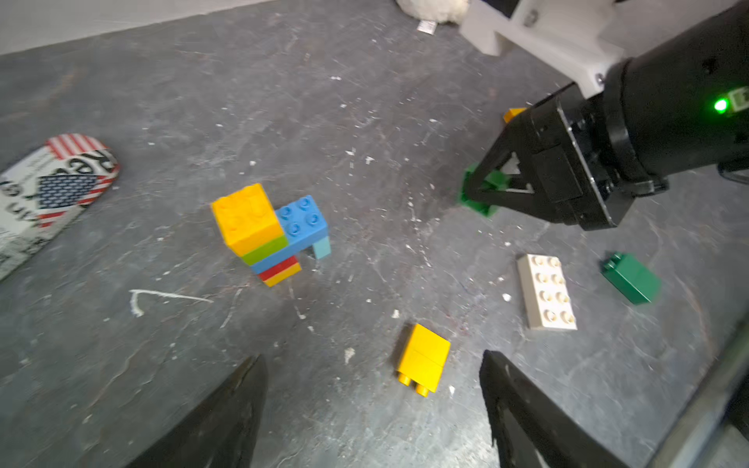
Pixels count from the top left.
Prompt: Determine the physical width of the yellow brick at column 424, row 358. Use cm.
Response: Roughly 3.4 cm

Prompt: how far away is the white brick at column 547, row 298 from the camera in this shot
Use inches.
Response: Roughly 9.4 in

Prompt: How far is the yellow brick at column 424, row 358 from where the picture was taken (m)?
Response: Roughly 0.212 m

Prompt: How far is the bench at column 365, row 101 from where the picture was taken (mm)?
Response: Roughly 356 mm

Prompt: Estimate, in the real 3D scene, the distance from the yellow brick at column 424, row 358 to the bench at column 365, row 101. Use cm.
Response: Roughly 29.9 cm

